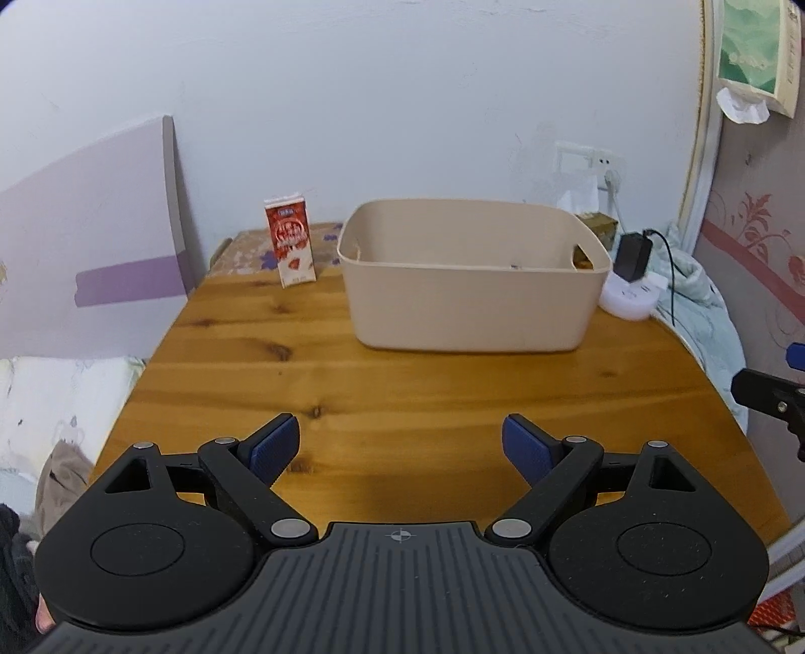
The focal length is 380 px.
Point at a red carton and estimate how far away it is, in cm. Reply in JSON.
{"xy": [291, 242], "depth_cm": 51.2}
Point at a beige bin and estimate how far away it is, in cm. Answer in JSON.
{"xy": [473, 277], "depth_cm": 34.1}
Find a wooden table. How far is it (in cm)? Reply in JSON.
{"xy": [403, 383], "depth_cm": 39.0}
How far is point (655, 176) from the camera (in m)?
0.690
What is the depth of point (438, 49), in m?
0.545
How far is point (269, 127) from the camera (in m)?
0.619
